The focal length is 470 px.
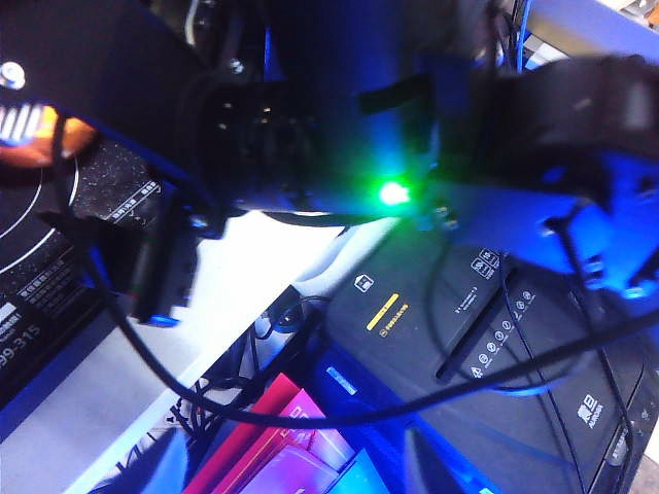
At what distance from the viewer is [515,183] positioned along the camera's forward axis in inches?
5.67

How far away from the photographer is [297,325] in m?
0.75

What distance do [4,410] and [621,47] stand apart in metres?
0.64

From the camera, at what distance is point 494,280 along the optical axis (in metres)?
0.69

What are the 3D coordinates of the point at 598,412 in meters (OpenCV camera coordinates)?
(0.347, 0.219, 0.626)

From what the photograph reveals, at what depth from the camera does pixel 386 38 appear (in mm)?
126

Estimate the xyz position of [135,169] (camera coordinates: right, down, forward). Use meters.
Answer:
(-0.139, -0.054, 0.322)

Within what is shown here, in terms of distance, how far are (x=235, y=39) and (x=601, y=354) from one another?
25.95 inches

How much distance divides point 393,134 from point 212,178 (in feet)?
0.28

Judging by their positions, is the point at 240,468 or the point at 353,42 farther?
the point at 240,468

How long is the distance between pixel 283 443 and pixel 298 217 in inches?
14.60

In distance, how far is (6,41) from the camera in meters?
0.13

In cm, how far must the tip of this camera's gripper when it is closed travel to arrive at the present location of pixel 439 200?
9.7

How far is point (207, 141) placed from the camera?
0.19 m

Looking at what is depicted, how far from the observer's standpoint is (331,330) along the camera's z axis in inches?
23.77

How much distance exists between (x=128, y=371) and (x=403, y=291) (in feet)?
1.35

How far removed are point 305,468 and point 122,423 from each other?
0.33 m

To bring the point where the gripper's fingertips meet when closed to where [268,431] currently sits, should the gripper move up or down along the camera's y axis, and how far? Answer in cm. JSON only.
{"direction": "down", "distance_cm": 15.3}

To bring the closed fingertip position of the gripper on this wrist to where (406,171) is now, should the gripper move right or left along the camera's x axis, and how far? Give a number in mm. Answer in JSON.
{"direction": "right", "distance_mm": 33}

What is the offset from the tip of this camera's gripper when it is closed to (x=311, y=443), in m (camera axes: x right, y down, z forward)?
(-0.023, 0.197, 0.471)

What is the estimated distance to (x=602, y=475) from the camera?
58.7 cm

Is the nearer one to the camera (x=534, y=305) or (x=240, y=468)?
(x=240, y=468)

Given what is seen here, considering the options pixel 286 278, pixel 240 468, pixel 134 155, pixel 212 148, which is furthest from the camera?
pixel 240 468

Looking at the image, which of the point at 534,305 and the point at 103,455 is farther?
the point at 534,305

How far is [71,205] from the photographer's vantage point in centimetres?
30.0

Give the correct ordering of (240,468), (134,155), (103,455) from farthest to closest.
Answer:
(240,468) → (134,155) → (103,455)

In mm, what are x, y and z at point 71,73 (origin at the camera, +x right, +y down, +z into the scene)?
(-84, -55, 149)
